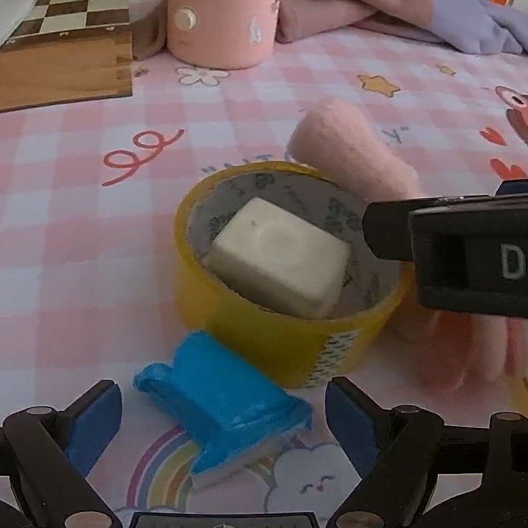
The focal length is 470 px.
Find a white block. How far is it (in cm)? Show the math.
Location: (281, 257)
Edges: (220, 230), (342, 293)
Size in pixels = sqrt((342 - 220)^2 + (293 - 230)^2) = 137 px
Actual size: about 4.4 cm
Depth = focal length * actual size / size in pixels = 470 * 4.4 / 137 = 15.1 cm
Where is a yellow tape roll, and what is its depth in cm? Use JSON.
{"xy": [287, 332], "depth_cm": 14.4}
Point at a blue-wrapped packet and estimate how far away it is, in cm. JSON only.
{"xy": [218, 394], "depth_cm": 14.5}
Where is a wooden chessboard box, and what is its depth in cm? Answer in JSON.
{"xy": [38, 33], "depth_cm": 25.1}
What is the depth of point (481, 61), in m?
0.416
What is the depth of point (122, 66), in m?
0.271
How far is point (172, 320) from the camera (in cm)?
18.7
